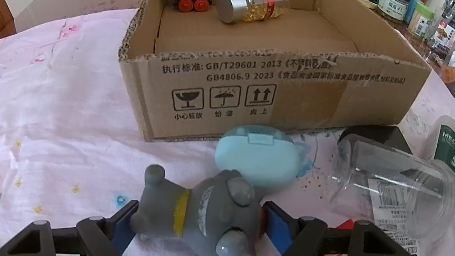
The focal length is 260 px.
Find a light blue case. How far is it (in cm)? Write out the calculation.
Pixel: (257, 156)
Endpoints: (224, 133), (294, 178)
Size in the image = sqrt((294 - 224)**2 + (178 - 133)**2) = 83 px
Physical size ~ 5.6 cm
Depth = focal length * physical size / size in the image = 260 * 5.6 / 83 = 17.5 cm
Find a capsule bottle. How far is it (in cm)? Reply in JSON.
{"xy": [252, 4], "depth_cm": 26.7}
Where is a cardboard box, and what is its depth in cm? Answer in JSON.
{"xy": [274, 92], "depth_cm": 16.3}
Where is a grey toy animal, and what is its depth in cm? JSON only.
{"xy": [202, 220], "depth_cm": 11.9}
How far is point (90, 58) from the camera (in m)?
0.263
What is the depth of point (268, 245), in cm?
14.7
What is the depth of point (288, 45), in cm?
25.6
